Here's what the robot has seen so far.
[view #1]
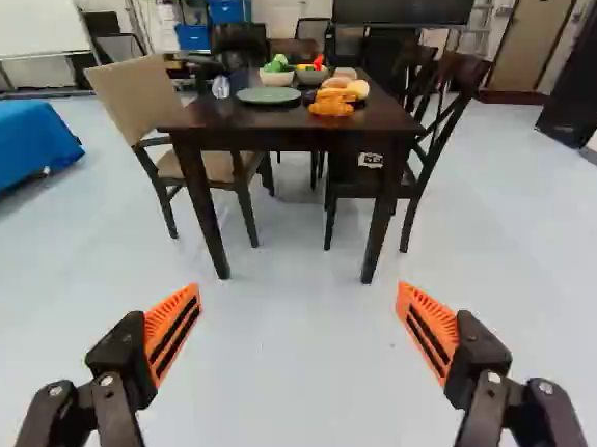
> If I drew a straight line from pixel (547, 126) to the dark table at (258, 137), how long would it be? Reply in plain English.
They're about 3.56 m apart.
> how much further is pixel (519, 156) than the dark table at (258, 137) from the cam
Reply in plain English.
1.55 m, approximately.
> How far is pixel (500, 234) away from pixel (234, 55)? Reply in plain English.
3.31 m or so.
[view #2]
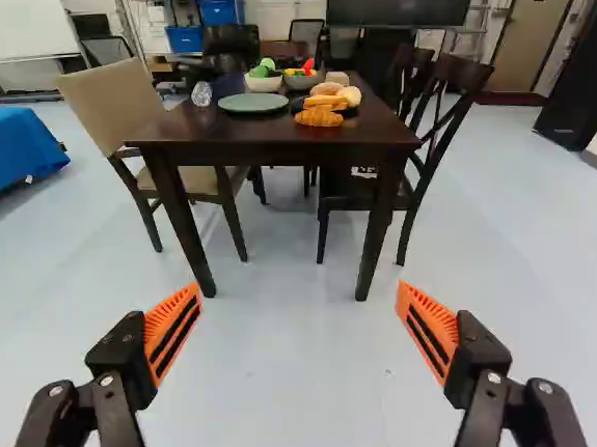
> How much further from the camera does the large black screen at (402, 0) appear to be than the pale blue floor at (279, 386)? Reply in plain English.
By about 2.26 m.
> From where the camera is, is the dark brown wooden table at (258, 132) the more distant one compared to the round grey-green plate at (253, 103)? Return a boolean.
false
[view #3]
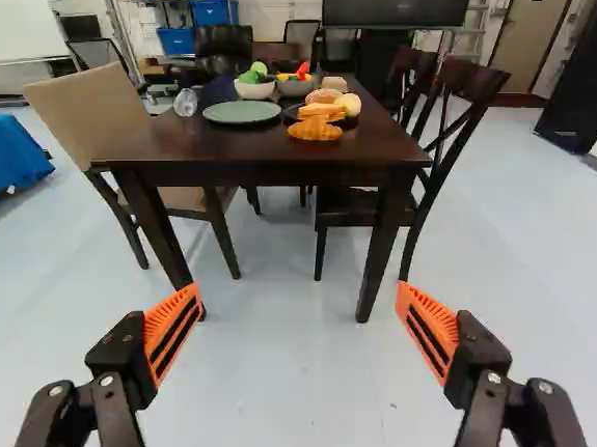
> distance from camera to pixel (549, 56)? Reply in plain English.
Close to 3.97 m.
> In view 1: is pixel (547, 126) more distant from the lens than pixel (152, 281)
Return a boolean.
true
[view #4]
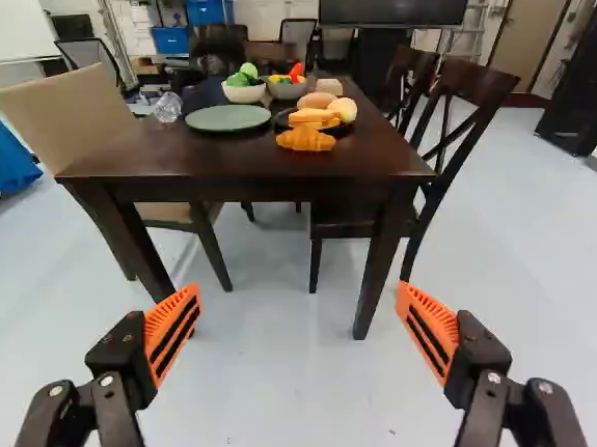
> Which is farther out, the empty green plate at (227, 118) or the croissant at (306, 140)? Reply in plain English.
It's the empty green plate.
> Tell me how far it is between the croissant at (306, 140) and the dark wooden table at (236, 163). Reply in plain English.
Just about 0.17 m.
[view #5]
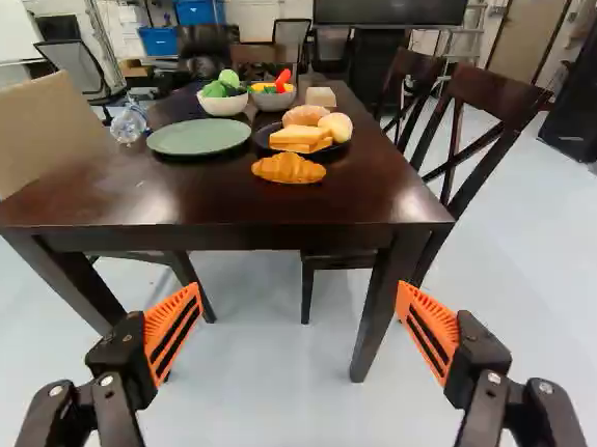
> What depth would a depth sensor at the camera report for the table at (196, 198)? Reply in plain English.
It's about 0.44 m away.
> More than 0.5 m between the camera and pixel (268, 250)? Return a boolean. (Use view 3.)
true
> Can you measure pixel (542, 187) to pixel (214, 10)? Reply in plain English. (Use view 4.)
Roughly 3.72 m.
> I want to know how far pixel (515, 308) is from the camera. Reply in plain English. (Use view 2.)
About 1.04 m from the camera.
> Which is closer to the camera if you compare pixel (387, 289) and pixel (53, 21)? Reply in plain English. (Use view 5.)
Pixel (387, 289), I think.
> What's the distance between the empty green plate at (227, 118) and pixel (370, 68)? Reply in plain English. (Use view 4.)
Roughly 3.41 m in a straight line.
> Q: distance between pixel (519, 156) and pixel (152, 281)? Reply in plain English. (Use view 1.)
Somewhere around 3.09 m.
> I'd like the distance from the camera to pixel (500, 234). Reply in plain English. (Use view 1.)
1.40 m, roughly.
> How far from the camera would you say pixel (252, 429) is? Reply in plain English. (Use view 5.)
The camera is 0.71 m from pixel (252, 429).
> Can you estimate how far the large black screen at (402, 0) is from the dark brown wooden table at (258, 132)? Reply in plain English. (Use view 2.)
That's roughly 3.72 m.
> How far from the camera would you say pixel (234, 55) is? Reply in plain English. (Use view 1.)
Maybe 3.06 m.
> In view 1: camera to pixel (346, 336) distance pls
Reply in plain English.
That's 0.95 m.
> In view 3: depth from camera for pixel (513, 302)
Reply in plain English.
I'd estimate 1.06 m.
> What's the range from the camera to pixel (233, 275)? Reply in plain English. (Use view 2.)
It's roughly 1.17 m from the lens.
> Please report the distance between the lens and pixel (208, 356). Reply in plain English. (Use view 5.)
Estimated at 0.88 m.
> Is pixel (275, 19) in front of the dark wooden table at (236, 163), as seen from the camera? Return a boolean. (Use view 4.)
false
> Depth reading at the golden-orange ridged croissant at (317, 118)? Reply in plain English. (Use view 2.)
The camera is 0.71 m from the golden-orange ridged croissant at (317, 118).
